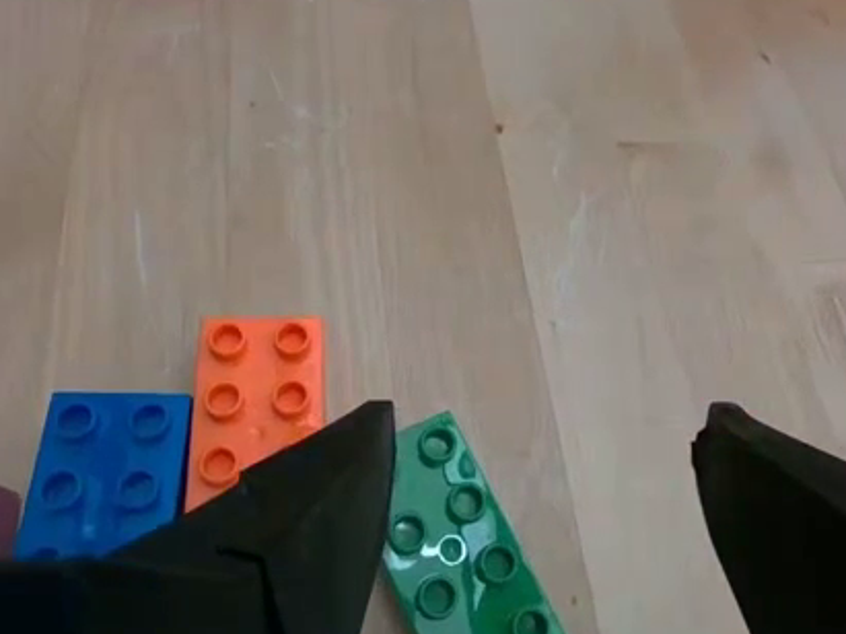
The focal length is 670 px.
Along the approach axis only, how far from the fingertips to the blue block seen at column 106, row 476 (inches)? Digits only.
1.3
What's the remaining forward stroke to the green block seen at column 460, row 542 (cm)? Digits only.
3.5
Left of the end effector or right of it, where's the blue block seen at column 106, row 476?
left
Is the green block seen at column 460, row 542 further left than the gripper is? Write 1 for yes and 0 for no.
1
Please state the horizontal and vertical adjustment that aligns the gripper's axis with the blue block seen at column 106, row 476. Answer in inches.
3.9 left, 1.3 down
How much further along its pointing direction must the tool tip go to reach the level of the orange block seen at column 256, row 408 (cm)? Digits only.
5.1
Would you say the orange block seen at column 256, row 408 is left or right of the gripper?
left
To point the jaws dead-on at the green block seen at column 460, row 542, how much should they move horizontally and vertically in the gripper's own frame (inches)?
0.7 left, 2.1 down
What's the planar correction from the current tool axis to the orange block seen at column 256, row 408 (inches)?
2.7 left, 1.0 down
